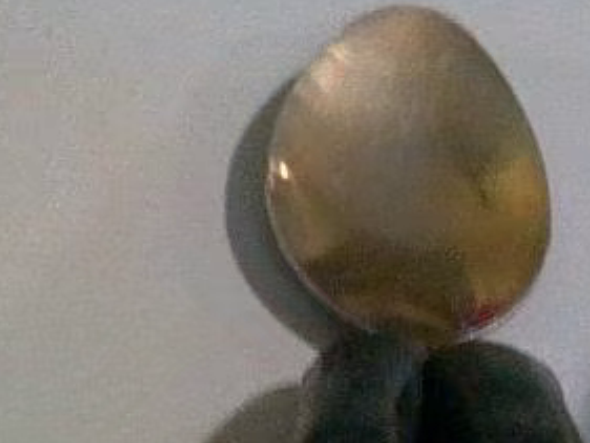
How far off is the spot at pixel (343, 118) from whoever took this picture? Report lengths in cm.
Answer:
From the look of it, the spot at pixel (343, 118) is 11.9 cm from the camera.
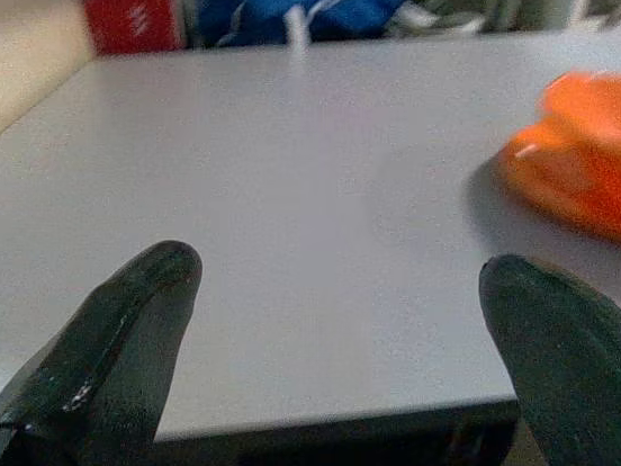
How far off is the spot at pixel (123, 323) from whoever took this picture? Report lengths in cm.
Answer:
From the look of it, the spot at pixel (123, 323) is 6.7 cm from the camera.
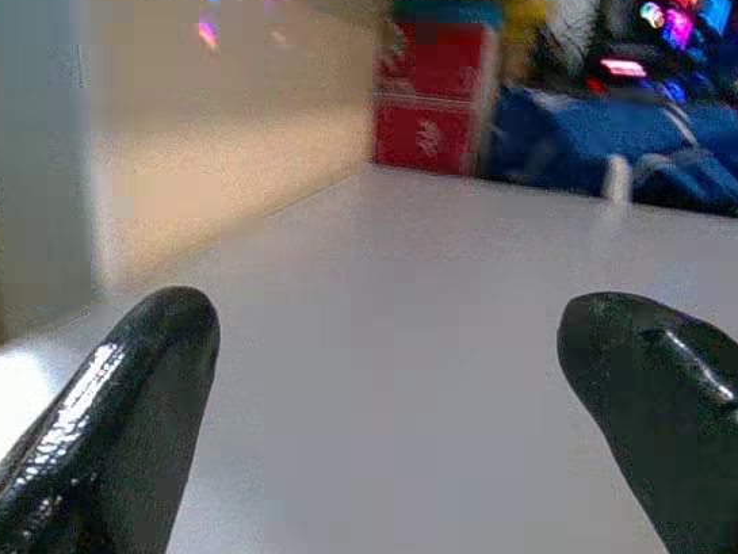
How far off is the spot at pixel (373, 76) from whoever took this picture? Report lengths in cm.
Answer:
From the look of it, the spot at pixel (373, 76) is 79.4 cm from the camera.
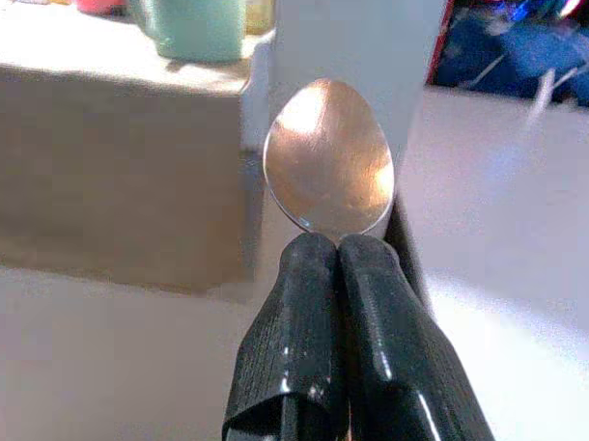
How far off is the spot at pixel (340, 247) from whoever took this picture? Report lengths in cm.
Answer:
From the look of it, the spot at pixel (340, 247) is 9.4 cm from the camera.
